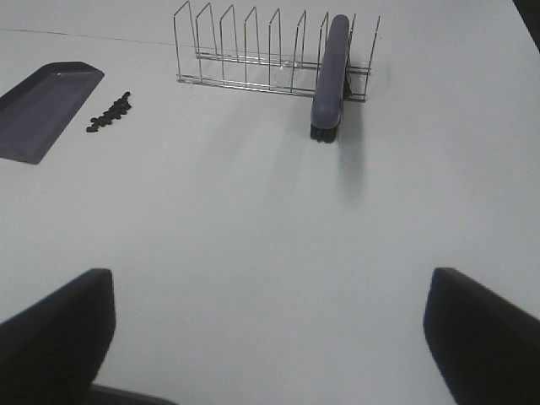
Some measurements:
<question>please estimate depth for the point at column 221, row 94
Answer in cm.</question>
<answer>66.5 cm</answer>
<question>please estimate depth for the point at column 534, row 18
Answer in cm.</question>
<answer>89.1 cm</answer>
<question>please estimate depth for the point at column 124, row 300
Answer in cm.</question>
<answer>41.0 cm</answer>
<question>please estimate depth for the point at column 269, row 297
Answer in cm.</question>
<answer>41.1 cm</answer>
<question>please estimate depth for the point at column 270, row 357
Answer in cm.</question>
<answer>37.0 cm</answer>
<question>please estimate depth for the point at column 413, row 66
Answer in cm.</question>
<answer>71.8 cm</answer>
